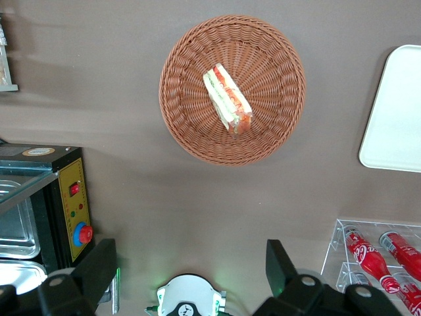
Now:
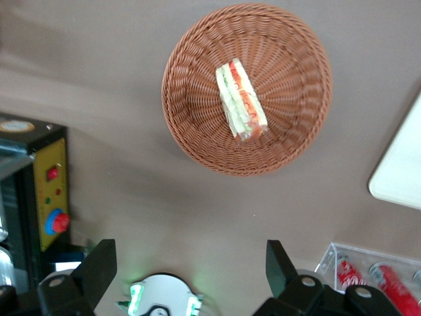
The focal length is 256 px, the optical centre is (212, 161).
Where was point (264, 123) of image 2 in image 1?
[249, 111]
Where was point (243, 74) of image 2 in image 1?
[226, 75]
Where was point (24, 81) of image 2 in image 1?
[43, 113]
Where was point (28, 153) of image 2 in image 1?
[53, 171]
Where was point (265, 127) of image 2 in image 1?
[250, 114]
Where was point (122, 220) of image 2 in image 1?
[140, 227]
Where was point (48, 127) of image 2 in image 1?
[67, 149]
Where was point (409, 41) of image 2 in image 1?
[364, 25]
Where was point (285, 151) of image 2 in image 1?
[275, 136]
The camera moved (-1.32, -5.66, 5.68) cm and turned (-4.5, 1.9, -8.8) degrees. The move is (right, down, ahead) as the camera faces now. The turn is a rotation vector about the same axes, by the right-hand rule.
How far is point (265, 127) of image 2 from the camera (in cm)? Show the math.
Same point in image 1: (250, 114)
Lens distortion: small
Corrected for the turn = (250, 114) rotated by (4.5, -1.9, 8.8) degrees = (250, 99)
Shift in y = 99 - 127 = -28 px
Pixels from centre = 99 - 161 = -62 px
Depth = (focal length × move down - pixels from centre × move ahead) / shift = (256 × (-5.66) - (-62) × 5.68) / (-28) = (-1448.96 - (-352.16)) / (-28) = -1096.8 / (-28) = 39.2 cm
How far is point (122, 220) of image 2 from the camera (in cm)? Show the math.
Same point in image 1: (140, 227)
Lens distortion: small
Corrected for the turn = (140, 227) rotated by (4.5, -1.9, 8.8) degrees = (124, 194)
Shift in y = 194 - 220 = -26 px
Pixels from centre = 194 - 161 = 33 px
Depth = (focal length × move down - pixels from centre × move ahead) / shift = (256 × (-5.66) - 33 × 5.68) / (-26) = (-1448.96 - 187.44) / (-26) = -1636.4 / (-26) = 62.9 cm
